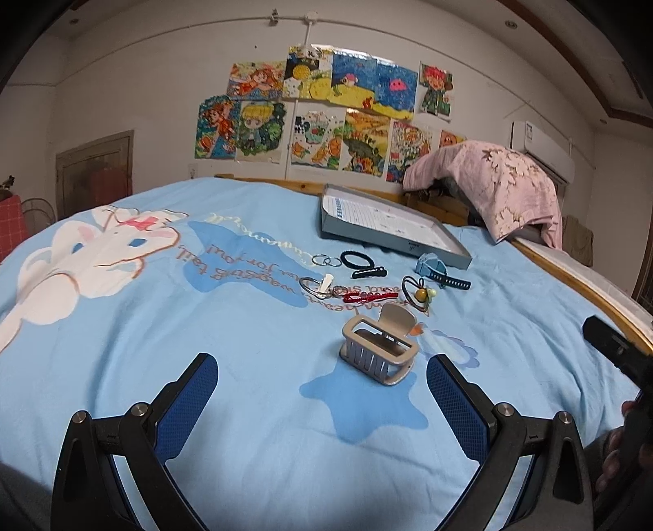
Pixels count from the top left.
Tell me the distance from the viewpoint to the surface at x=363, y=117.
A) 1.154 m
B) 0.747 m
A) 1.154 m

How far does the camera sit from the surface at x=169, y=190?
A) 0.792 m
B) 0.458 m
B) 0.458 m

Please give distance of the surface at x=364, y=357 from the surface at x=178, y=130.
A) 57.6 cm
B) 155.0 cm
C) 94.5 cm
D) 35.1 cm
B) 155.0 cm

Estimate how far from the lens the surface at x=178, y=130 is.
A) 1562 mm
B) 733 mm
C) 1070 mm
C) 1070 mm

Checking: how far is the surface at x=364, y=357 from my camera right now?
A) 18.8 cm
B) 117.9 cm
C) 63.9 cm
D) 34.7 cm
A) 18.8 cm

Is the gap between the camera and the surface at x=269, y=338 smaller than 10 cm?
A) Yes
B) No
B) No

